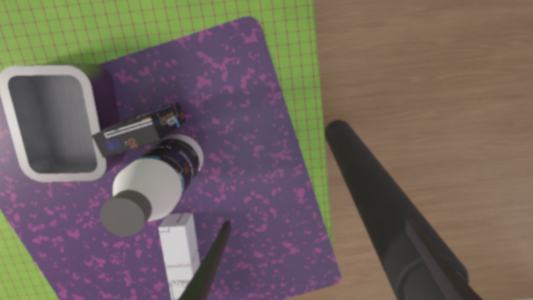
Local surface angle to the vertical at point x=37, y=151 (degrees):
0
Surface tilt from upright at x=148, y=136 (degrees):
90
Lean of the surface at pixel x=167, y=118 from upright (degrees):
0
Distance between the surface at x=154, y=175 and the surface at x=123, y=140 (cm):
4
